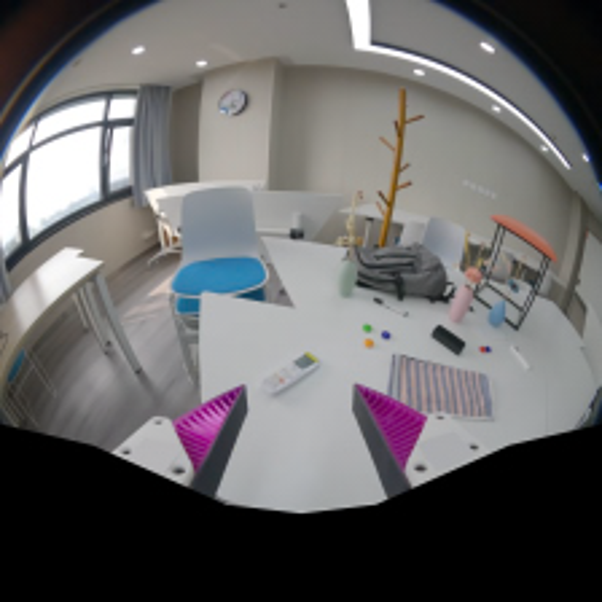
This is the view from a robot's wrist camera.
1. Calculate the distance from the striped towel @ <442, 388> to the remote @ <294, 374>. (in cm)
Approximately 40.1 centimeters
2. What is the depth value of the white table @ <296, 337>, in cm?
Approximately 68.4 centimeters
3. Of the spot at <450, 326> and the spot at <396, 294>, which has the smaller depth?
The spot at <450, 326>
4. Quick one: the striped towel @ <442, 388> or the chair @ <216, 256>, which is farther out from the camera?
The chair
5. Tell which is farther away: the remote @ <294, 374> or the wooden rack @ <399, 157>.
The wooden rack
